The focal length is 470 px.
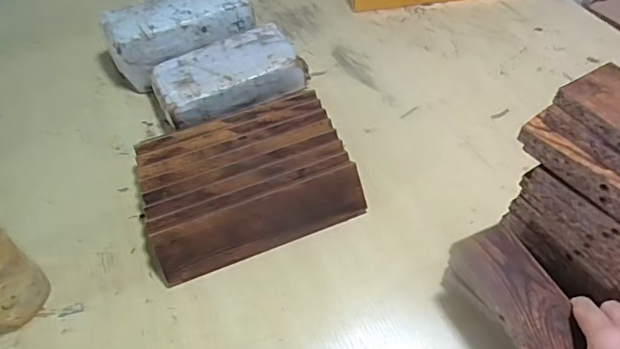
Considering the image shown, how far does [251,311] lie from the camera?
1.659 feet

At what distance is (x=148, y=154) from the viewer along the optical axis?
22.92 inches

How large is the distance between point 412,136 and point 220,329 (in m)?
0.361

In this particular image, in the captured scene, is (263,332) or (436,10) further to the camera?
(436,10)

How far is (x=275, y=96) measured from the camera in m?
0.696

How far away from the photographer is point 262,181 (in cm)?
56.2

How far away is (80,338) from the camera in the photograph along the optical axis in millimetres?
493

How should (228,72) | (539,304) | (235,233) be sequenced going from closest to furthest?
1. (539,304)
2. (235,233)
3. (228,72)

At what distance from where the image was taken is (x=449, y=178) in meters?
0.613

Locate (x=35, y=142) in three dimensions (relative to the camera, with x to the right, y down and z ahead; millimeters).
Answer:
(-395, -46, 683)

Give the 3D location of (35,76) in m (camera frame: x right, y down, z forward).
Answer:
(-0.435, -0.155, 0.749)

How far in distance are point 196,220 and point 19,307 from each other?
0.651 feet

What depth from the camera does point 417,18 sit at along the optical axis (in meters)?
0.844

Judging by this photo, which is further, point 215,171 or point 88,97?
point 88,97

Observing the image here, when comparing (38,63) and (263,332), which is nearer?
(263,332)

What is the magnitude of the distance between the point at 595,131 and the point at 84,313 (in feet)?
1.718

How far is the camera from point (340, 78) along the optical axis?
2.419 feet

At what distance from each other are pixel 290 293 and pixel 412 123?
0.306m

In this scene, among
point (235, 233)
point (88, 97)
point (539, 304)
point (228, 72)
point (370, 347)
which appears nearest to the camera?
point (539, 304)

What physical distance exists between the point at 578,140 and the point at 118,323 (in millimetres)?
475

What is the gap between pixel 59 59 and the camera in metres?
0.772

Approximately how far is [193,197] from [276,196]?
0.312ft

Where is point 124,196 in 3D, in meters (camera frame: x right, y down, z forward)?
(-0.239, 0.029, 0.609)
